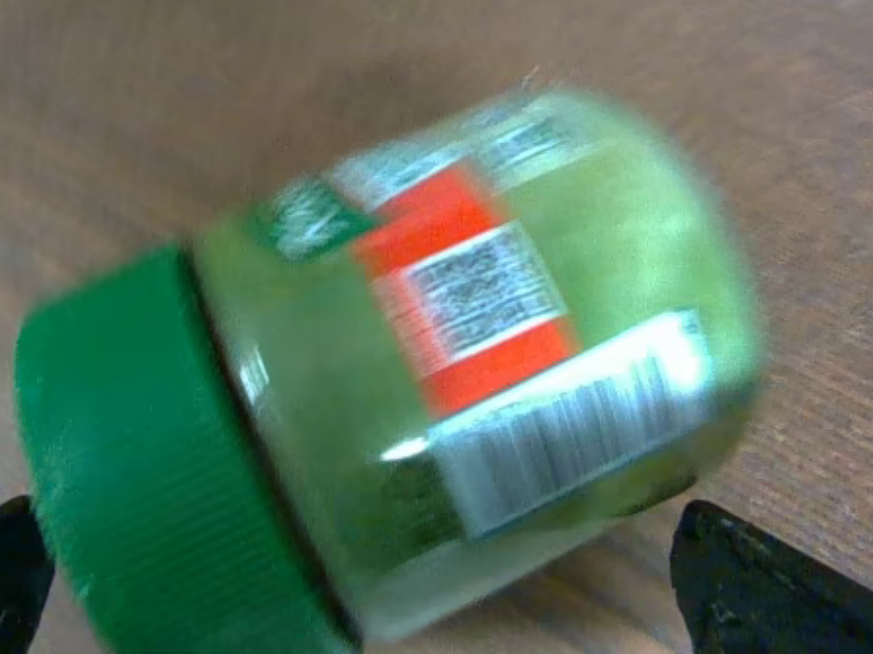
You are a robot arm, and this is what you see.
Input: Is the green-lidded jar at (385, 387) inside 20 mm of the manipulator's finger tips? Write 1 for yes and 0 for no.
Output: 0
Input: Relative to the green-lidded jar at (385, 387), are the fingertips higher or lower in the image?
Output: lower
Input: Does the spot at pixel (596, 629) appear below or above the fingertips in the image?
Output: below
